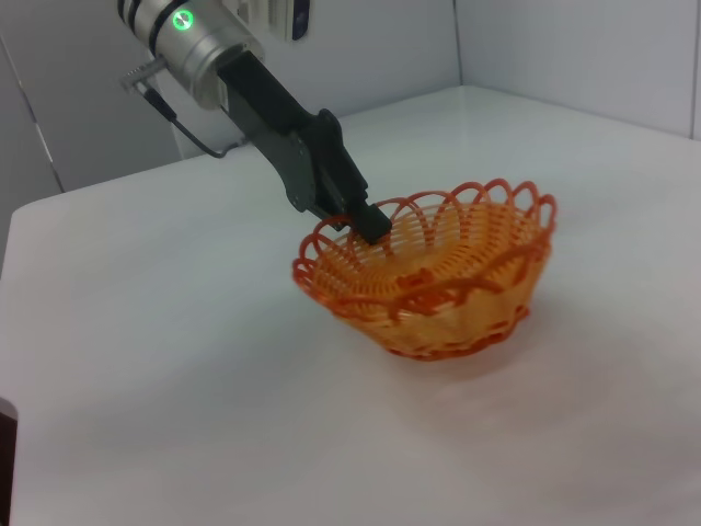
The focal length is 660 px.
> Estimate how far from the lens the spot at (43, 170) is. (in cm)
around 99.4 cm
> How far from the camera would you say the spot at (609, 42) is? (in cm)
around 66.2 cm
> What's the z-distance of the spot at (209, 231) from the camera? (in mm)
around 606 mm
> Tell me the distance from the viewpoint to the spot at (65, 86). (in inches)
around 36.4 in
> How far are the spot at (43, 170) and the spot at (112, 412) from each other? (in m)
around 0.732 m
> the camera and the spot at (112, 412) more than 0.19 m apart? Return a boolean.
true
